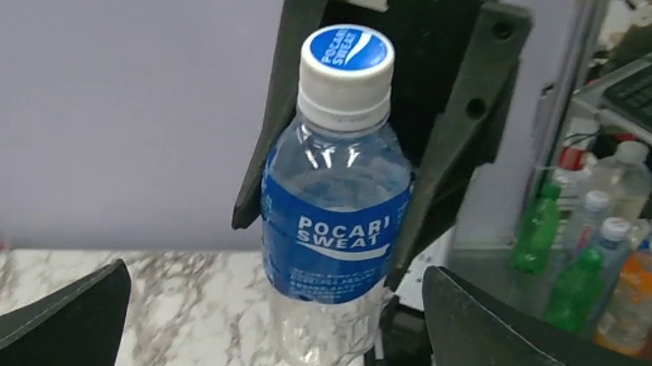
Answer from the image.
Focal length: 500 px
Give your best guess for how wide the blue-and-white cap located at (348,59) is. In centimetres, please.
3.0 cm.
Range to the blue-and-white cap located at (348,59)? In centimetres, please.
15.6 cm.
